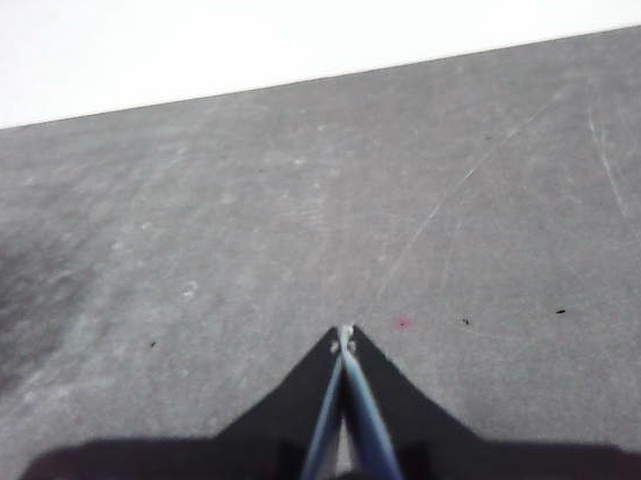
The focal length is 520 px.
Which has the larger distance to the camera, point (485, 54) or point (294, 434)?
Point (485, 54) is farther.
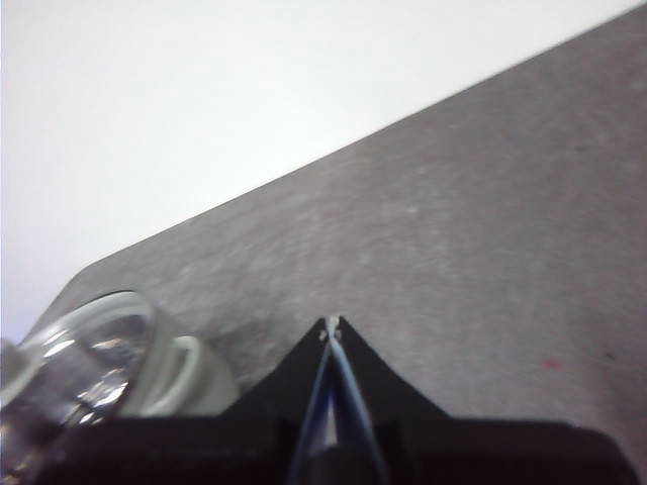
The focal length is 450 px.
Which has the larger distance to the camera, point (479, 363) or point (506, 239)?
Point (506, 239) is farther.
